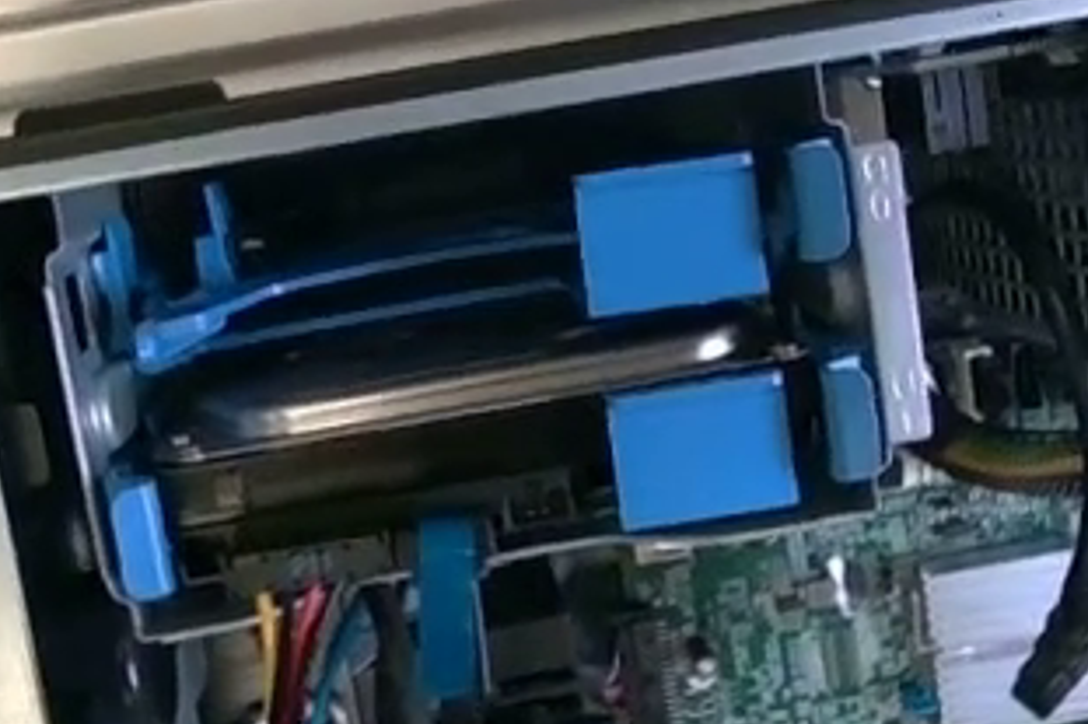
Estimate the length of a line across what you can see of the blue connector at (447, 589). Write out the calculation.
Actual span ≈ 2.6 cm
Opposite edges: (445, 518), (451, 697)
Span in the image = √((451 − 445)² + (697 − 518)²) = 179 px
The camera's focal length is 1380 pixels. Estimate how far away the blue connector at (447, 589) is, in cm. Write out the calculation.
Distance from the camera = focal length × actual span ÷ span in the image = 1380 × 2.6 ÷ 179 = 20.0 cm
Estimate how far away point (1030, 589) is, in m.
0.338
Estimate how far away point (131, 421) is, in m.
0.218
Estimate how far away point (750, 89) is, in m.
0.203
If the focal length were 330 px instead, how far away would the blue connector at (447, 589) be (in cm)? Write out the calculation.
Distance from the camera = focal length × actual span ÷ span in the image = 330 × 2.6 ÷ 179 = 4.8 cm
